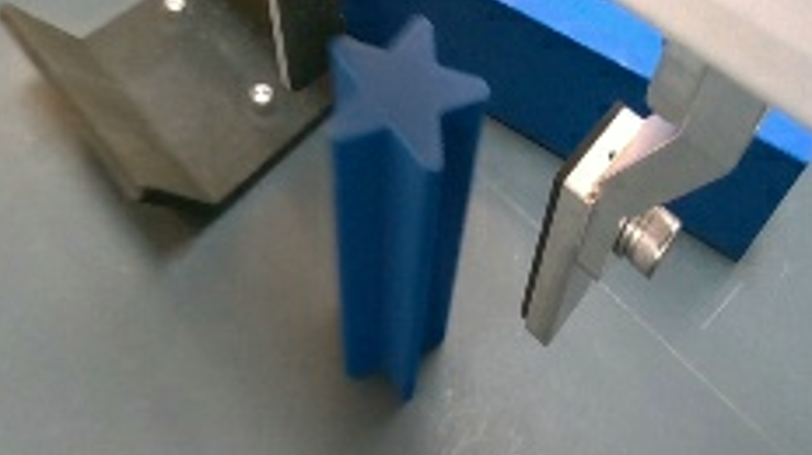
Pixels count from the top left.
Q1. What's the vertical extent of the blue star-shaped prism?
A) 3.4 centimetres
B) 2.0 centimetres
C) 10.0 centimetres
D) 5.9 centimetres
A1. C)

